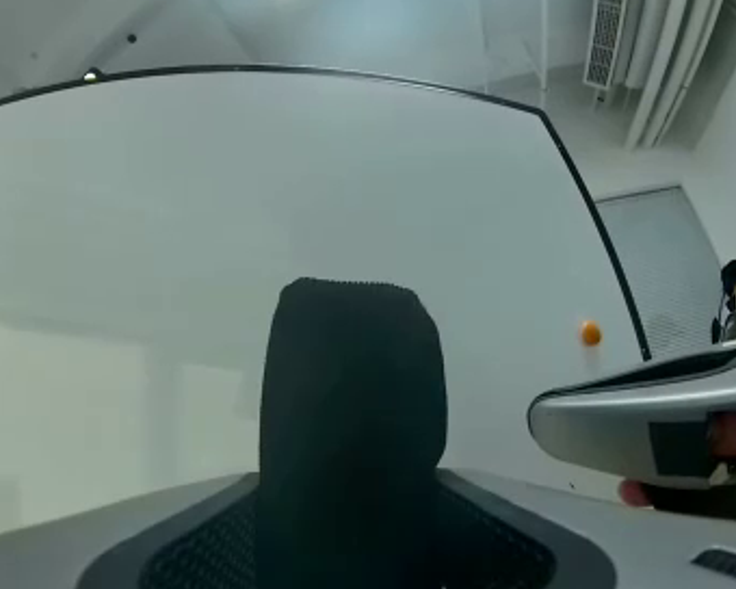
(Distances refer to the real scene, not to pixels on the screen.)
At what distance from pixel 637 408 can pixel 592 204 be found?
1.785ft

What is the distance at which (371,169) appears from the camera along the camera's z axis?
1.322 ft

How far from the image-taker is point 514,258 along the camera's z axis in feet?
1.30

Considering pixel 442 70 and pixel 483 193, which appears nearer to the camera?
pixel 483 193

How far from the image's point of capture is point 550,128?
0.57 m

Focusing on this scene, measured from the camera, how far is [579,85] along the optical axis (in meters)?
2.35

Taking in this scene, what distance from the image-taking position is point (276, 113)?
0.41 metres

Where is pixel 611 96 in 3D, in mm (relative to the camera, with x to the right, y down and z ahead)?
(2121, -1751, 2246)

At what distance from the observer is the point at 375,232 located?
36.3 cm

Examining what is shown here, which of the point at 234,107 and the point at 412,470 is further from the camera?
the point at 234,107

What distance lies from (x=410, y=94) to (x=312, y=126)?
0.20m

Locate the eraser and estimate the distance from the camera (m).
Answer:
(351, 453), 0.093 m

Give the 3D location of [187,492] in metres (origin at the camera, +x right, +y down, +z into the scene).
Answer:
(-0.055, 0.060, 0.081)

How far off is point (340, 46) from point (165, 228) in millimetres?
2278

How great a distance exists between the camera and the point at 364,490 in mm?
93

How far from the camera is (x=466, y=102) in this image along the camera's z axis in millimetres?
528

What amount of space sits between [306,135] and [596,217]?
477 mm

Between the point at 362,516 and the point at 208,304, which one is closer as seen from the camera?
the point at 362,516
